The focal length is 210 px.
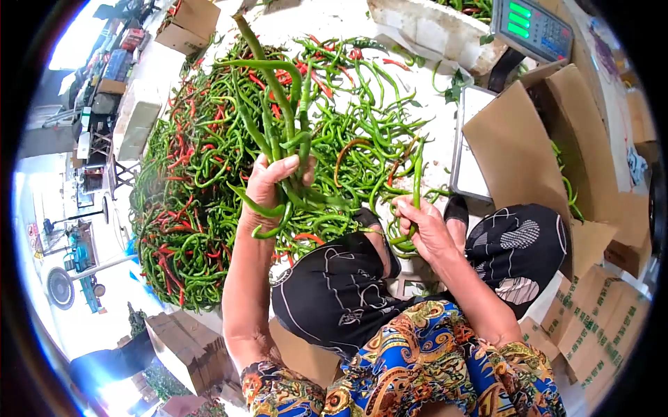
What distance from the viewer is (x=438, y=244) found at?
1.007ft

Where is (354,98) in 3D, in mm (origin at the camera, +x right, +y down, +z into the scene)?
(46, -364, 622)

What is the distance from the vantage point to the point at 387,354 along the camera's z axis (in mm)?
254

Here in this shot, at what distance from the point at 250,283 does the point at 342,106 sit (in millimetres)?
594

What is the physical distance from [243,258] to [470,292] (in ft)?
1.190

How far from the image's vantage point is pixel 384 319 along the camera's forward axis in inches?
13.88

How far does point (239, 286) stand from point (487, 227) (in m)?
0.482

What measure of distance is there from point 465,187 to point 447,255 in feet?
0.961

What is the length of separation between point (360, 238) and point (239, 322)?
0.341 m

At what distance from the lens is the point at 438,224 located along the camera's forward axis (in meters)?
0.310

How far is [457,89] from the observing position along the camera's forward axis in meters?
0.474

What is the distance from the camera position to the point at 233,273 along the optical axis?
11.02 inches

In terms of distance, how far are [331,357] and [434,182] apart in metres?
0.619

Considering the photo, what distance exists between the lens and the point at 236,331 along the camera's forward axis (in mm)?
264

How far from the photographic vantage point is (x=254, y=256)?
0.288 meters

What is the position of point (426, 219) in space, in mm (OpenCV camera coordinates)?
(135, 14, 314)

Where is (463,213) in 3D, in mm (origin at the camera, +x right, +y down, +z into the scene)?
(364, 9, 557)

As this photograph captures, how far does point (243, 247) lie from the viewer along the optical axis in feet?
0.922
